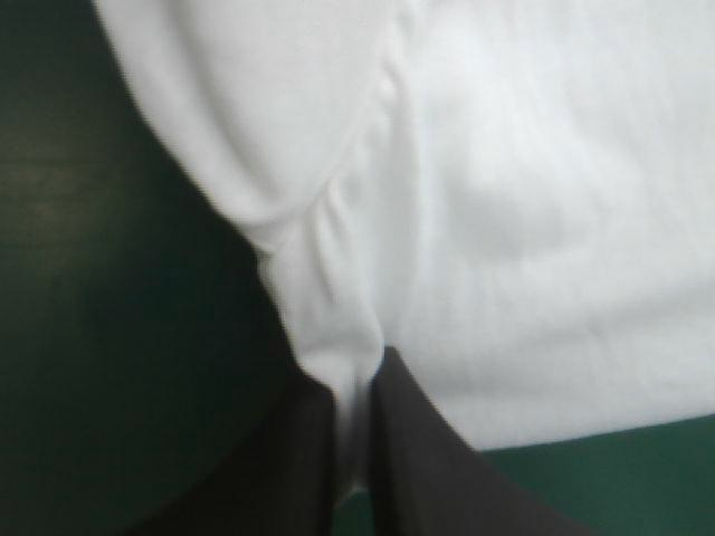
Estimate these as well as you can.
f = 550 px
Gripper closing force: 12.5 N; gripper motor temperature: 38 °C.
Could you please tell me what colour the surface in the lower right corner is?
The surface in the lower right corner is dark green.

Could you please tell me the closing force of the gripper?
12.5 N

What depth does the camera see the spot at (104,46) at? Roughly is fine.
9 centimeters.

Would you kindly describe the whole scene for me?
A pale piece of fabric with soft folds fills much of the view, lying over a darker surface. Dark, blurry gripper fingers reach in from the bottom edge and appear to be pinching part of the fabric. The image is rather soft and out of focus.

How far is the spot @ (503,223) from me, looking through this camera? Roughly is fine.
11 centimeters.

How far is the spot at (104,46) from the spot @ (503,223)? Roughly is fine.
8 centimeters.

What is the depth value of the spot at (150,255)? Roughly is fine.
10 centimeters.

